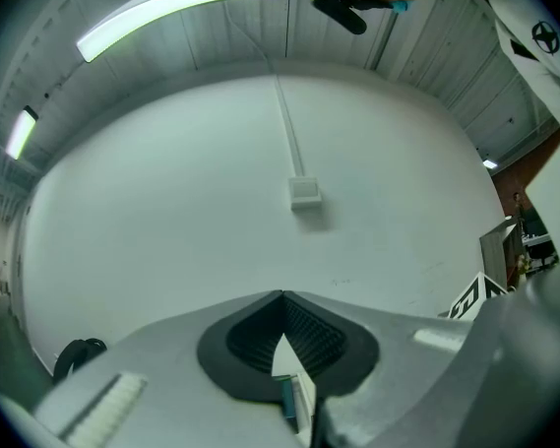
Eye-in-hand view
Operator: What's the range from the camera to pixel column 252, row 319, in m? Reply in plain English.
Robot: The distance from the camera to pixel column 252, row 319 is 0.070 metres.
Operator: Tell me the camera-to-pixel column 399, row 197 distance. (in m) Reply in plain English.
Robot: From where the picture was taken, pixel column 399, row 197 is about 0.451 metres away.
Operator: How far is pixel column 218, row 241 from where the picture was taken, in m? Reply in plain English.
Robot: Pixel column 218, row 241 lies at roughly 0.398 metres from the camera.
